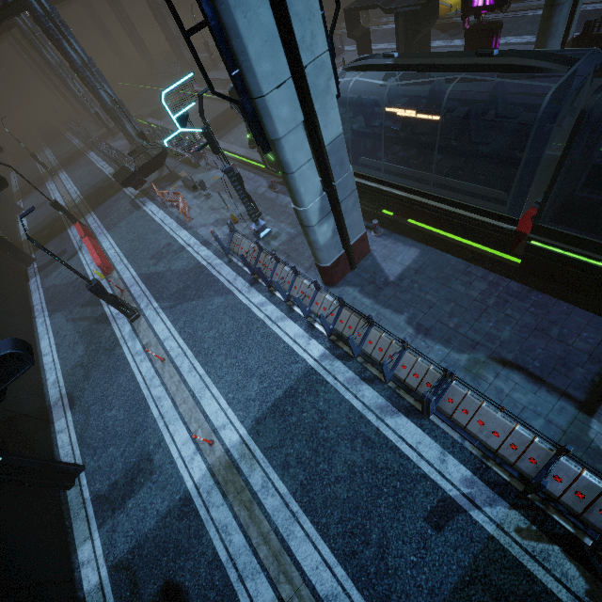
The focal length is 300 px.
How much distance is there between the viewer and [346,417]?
849 centimetres

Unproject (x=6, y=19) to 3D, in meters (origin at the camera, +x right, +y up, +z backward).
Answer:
(-19.78, 18.89, -20.19)

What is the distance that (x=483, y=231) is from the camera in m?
8.98

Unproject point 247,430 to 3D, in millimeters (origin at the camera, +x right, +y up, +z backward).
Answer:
(-1622, -3948, -9188)

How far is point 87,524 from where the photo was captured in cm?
912

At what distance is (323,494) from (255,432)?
8.54 ft

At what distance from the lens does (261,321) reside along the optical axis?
37.7 feet

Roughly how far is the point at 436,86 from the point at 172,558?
1497cm

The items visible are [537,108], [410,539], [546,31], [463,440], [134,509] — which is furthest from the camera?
[546,31]

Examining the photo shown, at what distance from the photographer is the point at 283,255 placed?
13219 millimetres

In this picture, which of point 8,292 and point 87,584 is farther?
point 8,292

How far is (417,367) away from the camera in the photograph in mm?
8023

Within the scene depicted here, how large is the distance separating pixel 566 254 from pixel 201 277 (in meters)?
13.1

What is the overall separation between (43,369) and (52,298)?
5.37 meters

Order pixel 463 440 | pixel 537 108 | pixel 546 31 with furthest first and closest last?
1. pixel 546 31
2. pixel 537 108
3. pixel 463 440

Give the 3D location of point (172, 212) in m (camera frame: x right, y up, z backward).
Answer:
(-8.02, 5.56, -18.81)

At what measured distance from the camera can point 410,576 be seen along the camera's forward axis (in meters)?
6.27

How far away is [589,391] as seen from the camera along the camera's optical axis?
7.07 metres

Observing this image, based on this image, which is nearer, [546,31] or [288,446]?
[288,446]

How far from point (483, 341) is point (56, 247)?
26.3 m

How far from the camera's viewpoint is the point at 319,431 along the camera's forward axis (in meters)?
8.51

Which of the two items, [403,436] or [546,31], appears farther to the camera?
[546,31]

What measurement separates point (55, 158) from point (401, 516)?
160 ft
